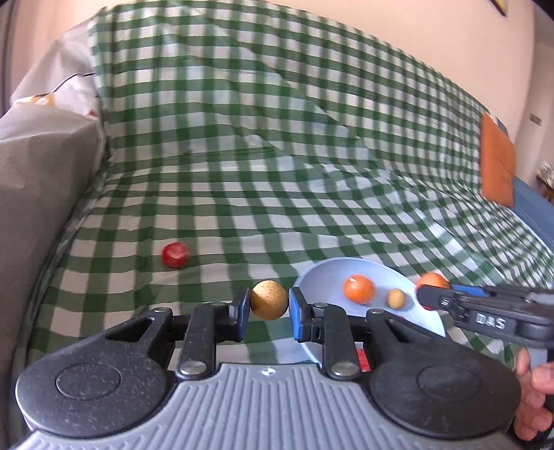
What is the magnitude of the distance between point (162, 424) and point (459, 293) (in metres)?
0.20

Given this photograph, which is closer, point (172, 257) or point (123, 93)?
point (172, 257)

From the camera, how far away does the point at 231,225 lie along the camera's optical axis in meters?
0.40

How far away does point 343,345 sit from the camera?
0.233 ft

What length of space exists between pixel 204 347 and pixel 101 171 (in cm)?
49.2

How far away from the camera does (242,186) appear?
0.50 m

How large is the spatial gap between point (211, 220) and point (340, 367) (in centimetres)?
35.6

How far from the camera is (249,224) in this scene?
0.41 meters

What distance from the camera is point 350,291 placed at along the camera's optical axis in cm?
29.5

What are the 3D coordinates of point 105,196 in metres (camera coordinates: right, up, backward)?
(-0.290, 0.061, -0.383)

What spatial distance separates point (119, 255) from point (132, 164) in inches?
11.07

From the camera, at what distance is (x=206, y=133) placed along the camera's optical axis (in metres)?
0.51

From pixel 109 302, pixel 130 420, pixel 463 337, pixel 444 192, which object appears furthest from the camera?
pixel 444 192

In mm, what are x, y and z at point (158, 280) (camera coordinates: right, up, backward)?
(-130, -57, -277)

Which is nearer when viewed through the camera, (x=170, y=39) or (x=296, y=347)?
(x=296, y=347)

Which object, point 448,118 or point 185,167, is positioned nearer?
point 185,167

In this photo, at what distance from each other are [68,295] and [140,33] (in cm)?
55.3

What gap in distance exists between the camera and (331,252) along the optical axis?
1.260ft

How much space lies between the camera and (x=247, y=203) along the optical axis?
17.94 inches

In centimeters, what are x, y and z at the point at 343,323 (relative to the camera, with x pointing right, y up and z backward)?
(2.6, -3.3, -8.6)

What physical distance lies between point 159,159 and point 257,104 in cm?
25.2

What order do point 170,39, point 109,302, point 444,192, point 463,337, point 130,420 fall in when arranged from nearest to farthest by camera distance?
point 130,420, point 109,302, point 463,337, point 170,39, point 444,192

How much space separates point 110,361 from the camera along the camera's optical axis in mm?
55
